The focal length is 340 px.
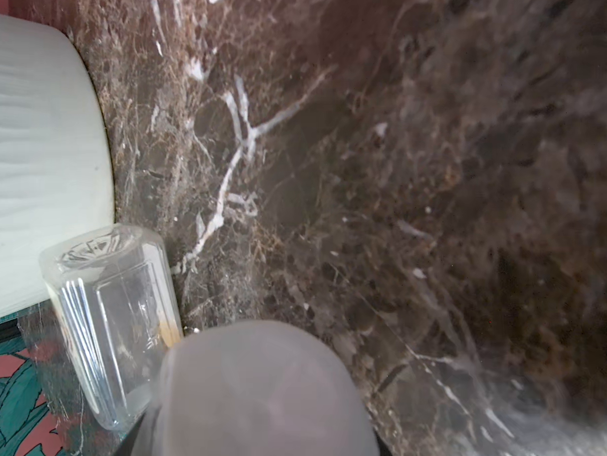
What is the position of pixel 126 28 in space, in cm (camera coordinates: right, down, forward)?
(-10.8, -11.3, 18.9)

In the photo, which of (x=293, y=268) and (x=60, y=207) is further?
(x=60, y=207)

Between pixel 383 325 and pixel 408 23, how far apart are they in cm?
9.1

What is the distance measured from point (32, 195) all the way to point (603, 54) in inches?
10.16

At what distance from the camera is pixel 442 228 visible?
0.355 ft

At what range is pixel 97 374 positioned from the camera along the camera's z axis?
0.159 meters

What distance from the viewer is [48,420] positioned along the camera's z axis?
0.606m

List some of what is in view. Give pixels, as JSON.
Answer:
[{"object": "clear plastic bottle", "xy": [111, 319]}]

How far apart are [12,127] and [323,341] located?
0.214 metres

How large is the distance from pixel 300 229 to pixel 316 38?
66 millimetres

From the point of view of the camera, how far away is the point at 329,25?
116mm

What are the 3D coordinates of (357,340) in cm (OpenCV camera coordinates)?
(1.9, 4.0, 13.4)

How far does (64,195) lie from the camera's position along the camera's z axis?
205 millimetres

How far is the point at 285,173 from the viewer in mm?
139

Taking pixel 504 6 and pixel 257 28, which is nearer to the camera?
pixel 504 6

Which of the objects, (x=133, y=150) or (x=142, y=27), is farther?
(x=133, y=150)

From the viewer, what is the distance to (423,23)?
3.97 inches

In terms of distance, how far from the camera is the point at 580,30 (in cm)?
8.4
